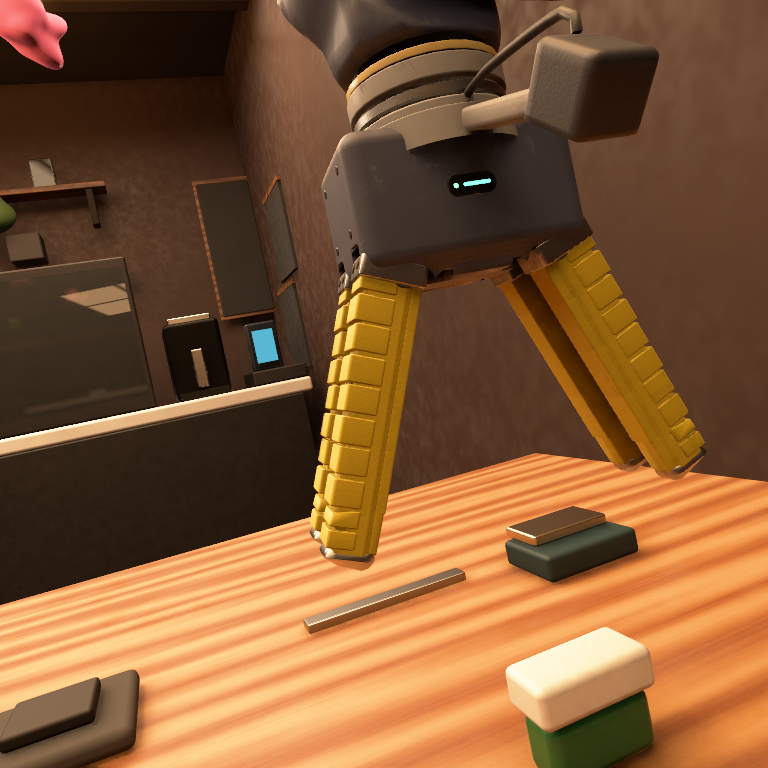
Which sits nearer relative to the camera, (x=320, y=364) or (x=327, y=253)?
(x=327, y=253)

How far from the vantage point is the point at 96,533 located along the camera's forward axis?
9.199 feet

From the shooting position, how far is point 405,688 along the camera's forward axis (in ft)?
1.30

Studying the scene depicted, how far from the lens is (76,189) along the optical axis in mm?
3891

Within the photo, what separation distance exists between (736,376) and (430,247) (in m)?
0.98

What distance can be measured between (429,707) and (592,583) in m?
0.19

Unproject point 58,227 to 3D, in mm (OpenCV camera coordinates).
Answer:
(-2059, -990, 4035)

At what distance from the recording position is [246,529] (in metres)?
3.02

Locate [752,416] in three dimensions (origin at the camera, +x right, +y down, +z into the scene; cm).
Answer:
(59.2, 5.2, 102.5)

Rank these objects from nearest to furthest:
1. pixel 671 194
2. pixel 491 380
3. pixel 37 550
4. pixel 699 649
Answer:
pixel 699 649 < pixel 671 194 < pixel 491 380 < pixel 37 550

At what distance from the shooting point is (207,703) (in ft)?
1.41

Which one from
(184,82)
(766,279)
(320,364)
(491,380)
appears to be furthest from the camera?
(184,82)

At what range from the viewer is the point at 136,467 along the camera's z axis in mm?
2867

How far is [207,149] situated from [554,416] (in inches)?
144.03

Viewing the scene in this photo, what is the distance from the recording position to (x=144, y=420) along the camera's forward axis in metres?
2.88

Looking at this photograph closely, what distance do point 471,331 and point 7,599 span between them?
89.76 inches

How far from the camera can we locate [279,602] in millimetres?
599

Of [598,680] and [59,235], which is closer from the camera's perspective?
[598,680]

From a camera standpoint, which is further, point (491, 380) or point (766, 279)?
point (491, 380)

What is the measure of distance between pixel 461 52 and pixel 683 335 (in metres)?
1.02

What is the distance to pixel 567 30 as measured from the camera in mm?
1233

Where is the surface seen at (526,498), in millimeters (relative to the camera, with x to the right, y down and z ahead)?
(176, 141, 787)

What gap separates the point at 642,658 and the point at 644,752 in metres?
0.05
